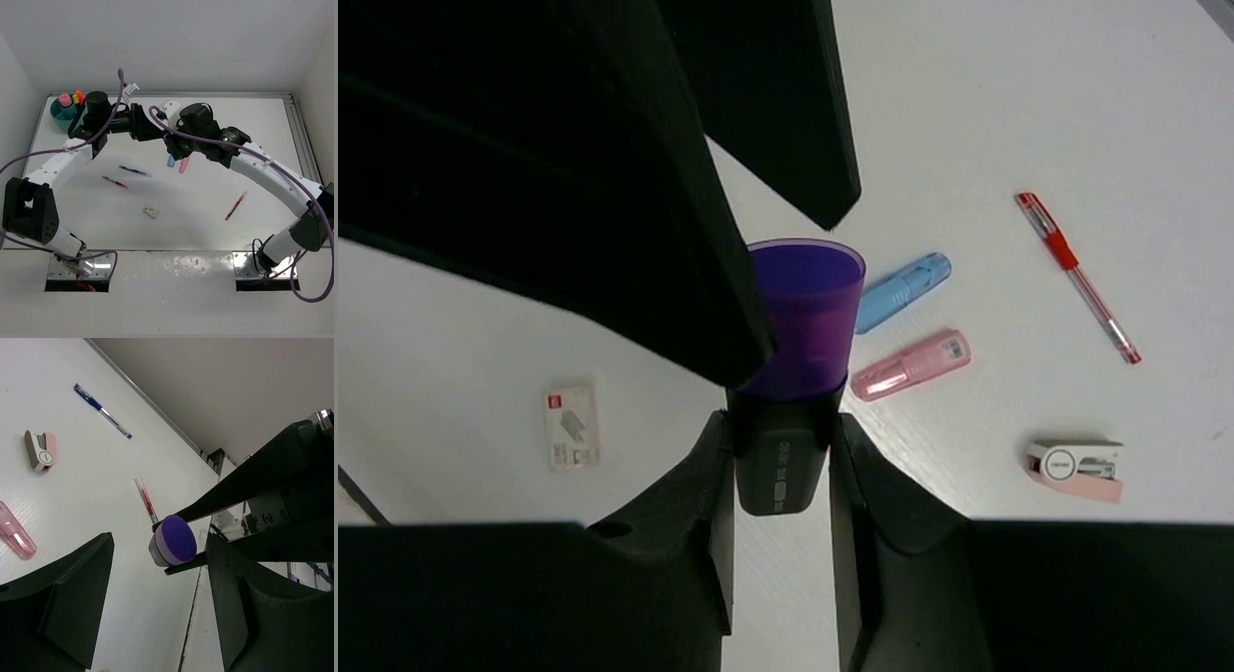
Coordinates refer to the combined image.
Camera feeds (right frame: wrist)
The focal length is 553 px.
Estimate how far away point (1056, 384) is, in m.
0.399
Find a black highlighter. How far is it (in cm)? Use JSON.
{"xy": [785, 451], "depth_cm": 12.9}
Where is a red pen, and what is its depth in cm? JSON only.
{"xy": [1077, 276], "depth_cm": 40.2}
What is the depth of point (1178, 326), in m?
0.407
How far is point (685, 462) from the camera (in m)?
0.105
